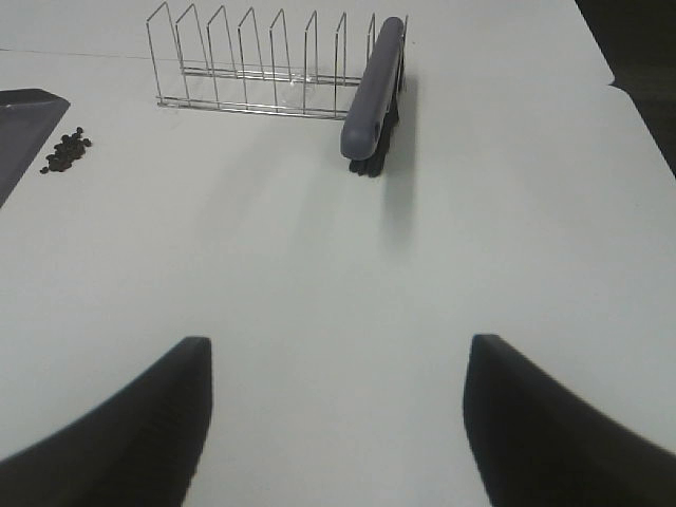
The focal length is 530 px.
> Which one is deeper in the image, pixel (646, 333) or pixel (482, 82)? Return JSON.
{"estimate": "pixel (482, 82)"}
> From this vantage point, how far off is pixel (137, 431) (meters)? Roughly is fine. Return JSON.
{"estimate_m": 0.08}
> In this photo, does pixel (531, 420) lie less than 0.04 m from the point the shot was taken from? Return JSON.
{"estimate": false}
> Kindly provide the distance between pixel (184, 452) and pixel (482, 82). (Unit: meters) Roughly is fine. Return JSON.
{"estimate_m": 0.70}
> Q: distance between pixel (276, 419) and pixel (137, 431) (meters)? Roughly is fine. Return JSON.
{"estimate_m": 0.32}
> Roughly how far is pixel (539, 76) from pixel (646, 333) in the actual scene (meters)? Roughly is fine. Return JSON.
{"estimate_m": 0.42}
